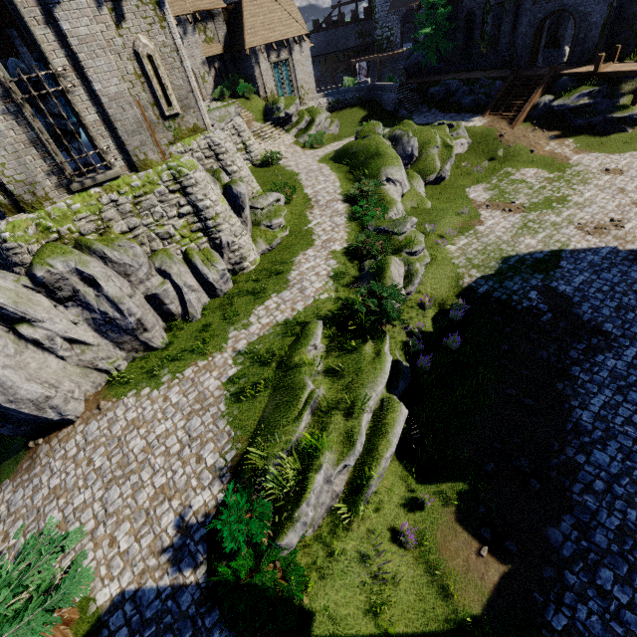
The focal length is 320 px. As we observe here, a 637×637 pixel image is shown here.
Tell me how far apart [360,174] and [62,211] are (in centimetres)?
1569

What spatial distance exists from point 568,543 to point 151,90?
21378 millimetres

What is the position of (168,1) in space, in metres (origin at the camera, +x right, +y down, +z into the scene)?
(-12.29, -26.02, 26.14)

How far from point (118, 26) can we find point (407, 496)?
64.8ft

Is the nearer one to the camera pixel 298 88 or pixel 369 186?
pixel 369 186

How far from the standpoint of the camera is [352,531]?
26.9 feet

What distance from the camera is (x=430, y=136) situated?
24172 mm

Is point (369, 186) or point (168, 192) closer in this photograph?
point (168, 192)

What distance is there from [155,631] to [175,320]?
31.7 ft

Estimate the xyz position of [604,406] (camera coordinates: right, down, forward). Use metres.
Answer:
(9.10, 2.80, 10.12)

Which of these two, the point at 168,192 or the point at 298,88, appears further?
the point at 298,88

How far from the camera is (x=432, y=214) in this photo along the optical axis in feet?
64.4

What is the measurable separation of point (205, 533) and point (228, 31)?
129ft

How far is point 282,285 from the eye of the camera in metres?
14.1

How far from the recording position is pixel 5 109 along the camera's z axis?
9555mm

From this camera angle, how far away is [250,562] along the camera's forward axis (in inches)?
281

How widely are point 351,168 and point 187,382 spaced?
17212 millimetres

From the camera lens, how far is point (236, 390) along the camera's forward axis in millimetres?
10328

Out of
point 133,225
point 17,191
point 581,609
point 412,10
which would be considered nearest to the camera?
point 581,609

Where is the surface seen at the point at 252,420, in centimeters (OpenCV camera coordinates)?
(-195, 301, 940)

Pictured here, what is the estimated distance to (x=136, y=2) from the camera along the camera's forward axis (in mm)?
12406

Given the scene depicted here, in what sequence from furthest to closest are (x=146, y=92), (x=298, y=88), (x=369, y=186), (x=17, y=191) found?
(x=298, y=88) → (x=369, y=186) → (x=146, y=92) → (x=17, y=191)

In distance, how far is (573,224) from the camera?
669 inches
